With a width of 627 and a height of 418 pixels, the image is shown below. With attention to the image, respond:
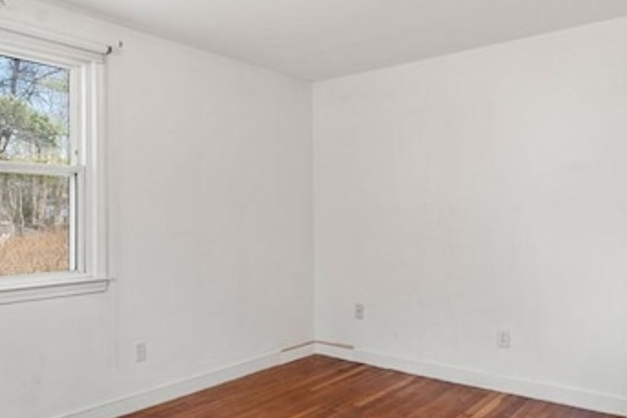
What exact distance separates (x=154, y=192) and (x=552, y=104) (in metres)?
2.74

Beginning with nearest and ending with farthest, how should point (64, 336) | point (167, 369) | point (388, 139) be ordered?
point (64, 336) < point (167, 369) < point (388, 139)

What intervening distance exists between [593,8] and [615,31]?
0.30 m

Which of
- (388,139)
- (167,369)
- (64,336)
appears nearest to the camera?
(64,336)

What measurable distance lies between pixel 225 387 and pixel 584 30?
3.43 m

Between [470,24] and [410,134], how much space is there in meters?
1.06

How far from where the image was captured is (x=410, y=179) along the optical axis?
176 inches

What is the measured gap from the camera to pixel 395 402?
371 centimetres

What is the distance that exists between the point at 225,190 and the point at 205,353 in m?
1.23

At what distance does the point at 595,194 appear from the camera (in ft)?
12.0

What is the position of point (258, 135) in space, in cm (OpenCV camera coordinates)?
(-46, -60, 451)

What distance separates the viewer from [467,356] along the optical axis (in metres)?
4.14

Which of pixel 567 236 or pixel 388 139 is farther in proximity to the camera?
pixel 388 139

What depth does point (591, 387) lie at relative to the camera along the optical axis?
143 inches

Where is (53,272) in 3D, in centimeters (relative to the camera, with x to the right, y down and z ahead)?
(-157, 39, 321)

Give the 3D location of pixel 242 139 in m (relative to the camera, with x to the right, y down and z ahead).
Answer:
(-0.58, -0.55, 4.36)

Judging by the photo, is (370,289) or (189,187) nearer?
(189,187)

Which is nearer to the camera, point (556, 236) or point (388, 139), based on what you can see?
point (556, 236)

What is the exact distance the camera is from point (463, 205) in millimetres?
4196

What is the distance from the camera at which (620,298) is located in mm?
3537

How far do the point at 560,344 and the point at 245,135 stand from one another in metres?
2.72

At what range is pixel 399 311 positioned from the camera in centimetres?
450

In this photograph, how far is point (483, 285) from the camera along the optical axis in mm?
4085
